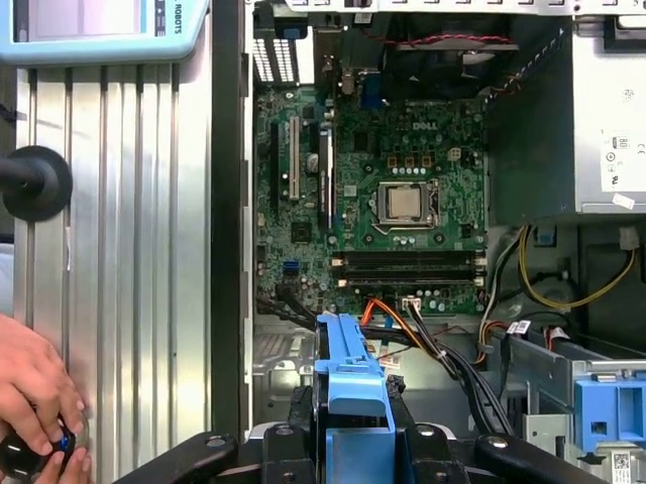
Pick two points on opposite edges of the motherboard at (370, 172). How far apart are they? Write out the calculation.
Actual size: about 20.8 cm
Edge pixels: (366, 299), (373, 102)
Apparent size = sqrt((373 - 366)^2 + (299 - 102)^2) = 197 px
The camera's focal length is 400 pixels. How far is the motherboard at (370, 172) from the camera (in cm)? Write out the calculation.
Distance from the camera = focal length * actual size / apparent size = 400 * 20.8 / 197 = 42.2 cm
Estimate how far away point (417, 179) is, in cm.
42.4
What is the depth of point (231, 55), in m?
0.271
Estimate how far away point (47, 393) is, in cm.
39.0
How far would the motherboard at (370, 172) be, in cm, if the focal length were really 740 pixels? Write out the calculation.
Distance from the camera = focal length * actual size / apparent size = 740 * 20.8 / 197 = 78.1 cm
